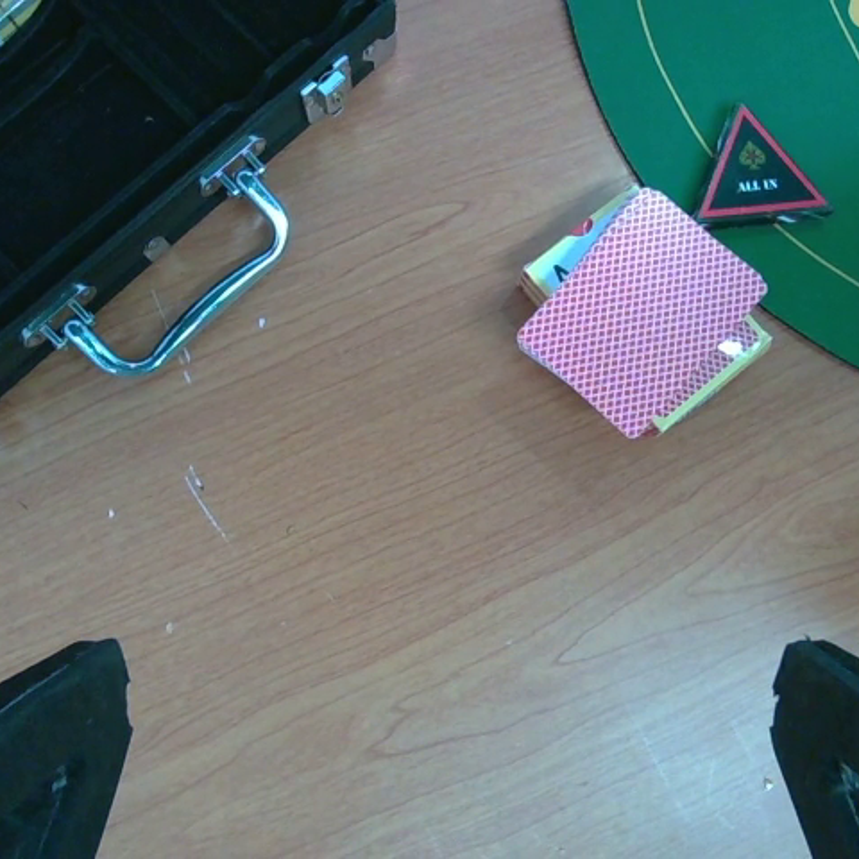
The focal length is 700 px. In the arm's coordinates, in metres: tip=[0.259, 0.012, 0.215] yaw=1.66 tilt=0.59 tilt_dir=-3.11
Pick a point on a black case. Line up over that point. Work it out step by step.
Black case: pixel (29, 183)
Spot straight below the gripper: (432, 590)
Gap right in the picture ≈ -0.177 m
Gap up in the picture ≈ 0.175 m
Picture right, in the arm's axes = (cos(yaw), sin(yaw)) = (cos(1.66), sin(1.66)) = (-0.089, 0.996)
Picture up, in the arm's axes = (-sin(yaw), cos(yaw)) = (-0.996, -0.089)
Move = gap right · picture right + gap up · picture up = -0.177 · (-0.089, 0.996) + 0.175 · (-0.996, -0.089) = (-0.159, -0.192) m
Goal = tip + move = (0.259, 0.012) + (-0.159, -0.192) = (0.100, -0.180) m
Distance to move = √((-0.159)² + (-0.192)²) = 0.249 m
Lined up already (within 0.02 m)? 0.249 ≥ 0.02, so no
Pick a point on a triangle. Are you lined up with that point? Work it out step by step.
Triangle: pixel (757, 187)
Spot straight below the gripper: (432, 590)
Gap right in the picture ≈ 0.148 m
Gap up in the picture ≈ 0.180 m
Picture right, in the arm's axes = (cos(yaw), sin(yaw)) = (cos(1.66), sin(1.66)) = (-0.089, 0.996)
Picture up, in the arm's axes = (-sin(yaw), cos(yaw)) = (-0.996, -0.089)
Move = gap right · picture right + gap up · picture up = 0.148 · (-0.089, 0.996) + 0.180 · (-0.996, -0.089) = (-0.192, 0.131) m
Goal = tip + move = (0.259, 0.012) + (-0.192, 0.131) = (0.067, 0.143) m
Distance to move = √((-0.192)² + 0.131²) = 0.232 m
Lined up (within 0.02 m)? 0.232 ≥ 0.02, so no
